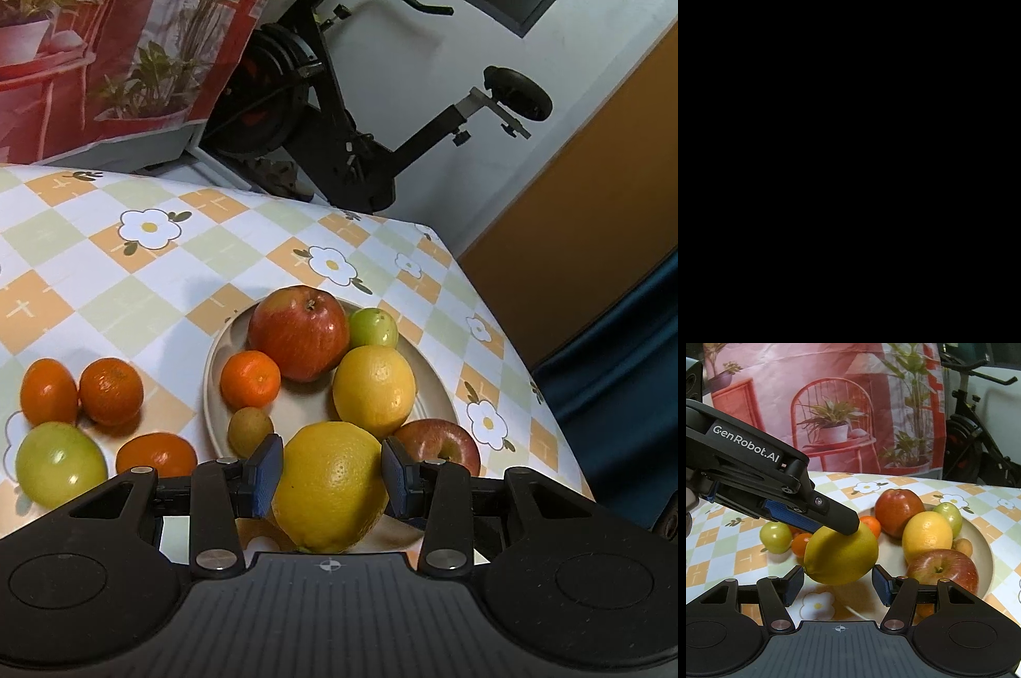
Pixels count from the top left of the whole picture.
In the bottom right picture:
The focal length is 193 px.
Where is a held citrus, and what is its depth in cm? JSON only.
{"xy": [842, 557], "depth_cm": 12.8}
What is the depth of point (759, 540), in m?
0.302
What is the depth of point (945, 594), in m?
0.072
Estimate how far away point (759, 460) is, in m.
0.075
